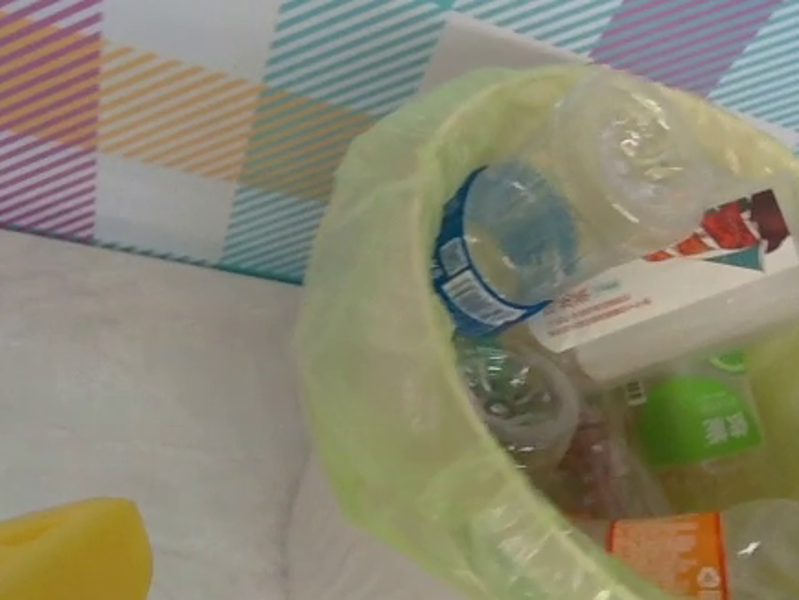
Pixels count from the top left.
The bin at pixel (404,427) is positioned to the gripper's left.
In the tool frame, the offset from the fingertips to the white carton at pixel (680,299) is 7.3 cm to the right, 7.3 cm down and 19.6 cm forward.
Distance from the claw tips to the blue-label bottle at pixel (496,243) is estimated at 18.9 cm.
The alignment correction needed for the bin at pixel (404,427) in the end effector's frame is 2.6 cm to the left and 4.9 cm down.
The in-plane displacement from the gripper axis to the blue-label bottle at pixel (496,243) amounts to 0.3 cm to the left and 4.2 cm down.
